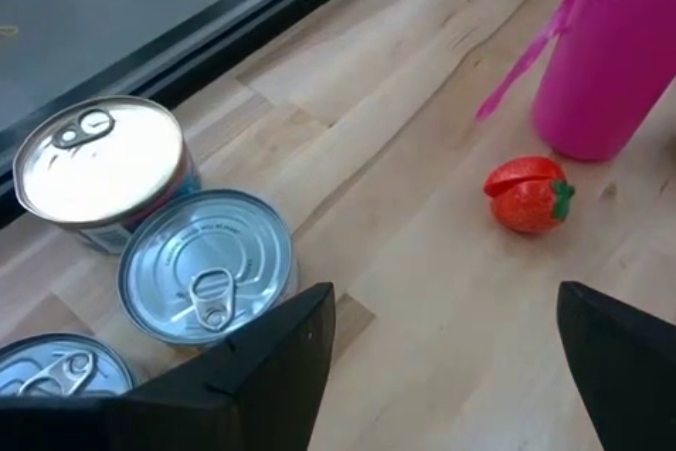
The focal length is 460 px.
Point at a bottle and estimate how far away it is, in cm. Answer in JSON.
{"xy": [641, 7], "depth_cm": 21.8}
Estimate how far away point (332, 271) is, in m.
0.267
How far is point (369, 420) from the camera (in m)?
0.228
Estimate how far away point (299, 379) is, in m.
0.081
